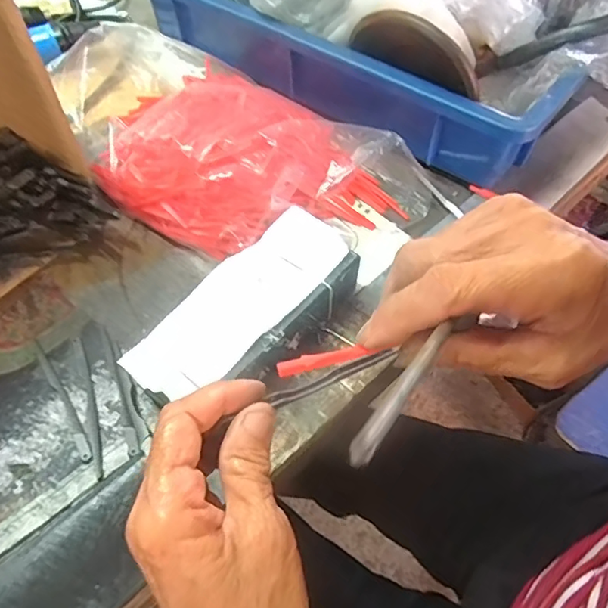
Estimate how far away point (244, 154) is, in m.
0.41
